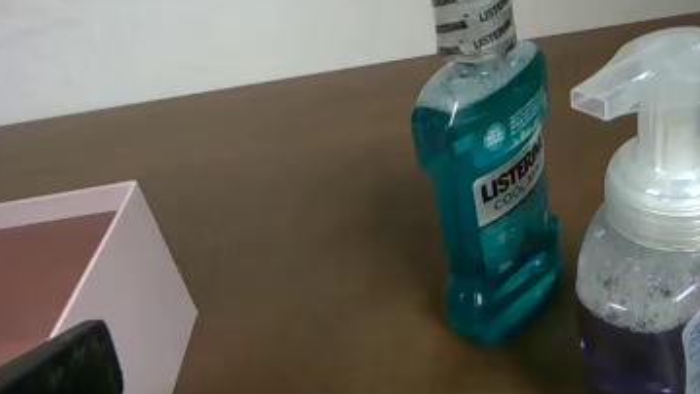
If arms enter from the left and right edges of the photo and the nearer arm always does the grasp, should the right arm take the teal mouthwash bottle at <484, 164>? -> yes
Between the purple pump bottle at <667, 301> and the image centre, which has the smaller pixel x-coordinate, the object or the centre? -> the centre
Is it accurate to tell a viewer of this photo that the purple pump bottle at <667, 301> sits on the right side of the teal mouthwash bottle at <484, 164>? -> yes
